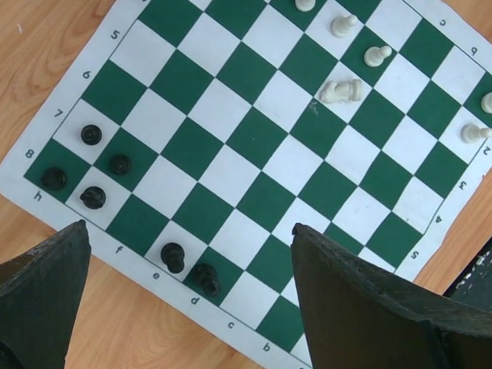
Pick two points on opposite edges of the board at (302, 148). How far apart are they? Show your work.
True size: about 33.5 cm
Edge pixels: (106, 15), (440, 242)
Size in the image = sqrt((440 - 106)^2 + (242 - 15)^2) = 404 px
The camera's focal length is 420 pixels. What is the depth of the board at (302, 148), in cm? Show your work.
Depth = focal length * true size / size in the image = 420 * 33.5 / 404 = 34.8 cm
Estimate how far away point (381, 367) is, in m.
0.080
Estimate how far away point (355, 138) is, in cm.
34.5
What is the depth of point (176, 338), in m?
0.339
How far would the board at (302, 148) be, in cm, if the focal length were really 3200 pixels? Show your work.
Depth = focal length * true size / size in the image = 3200 * 33.5 / 404 = 265.3 cm
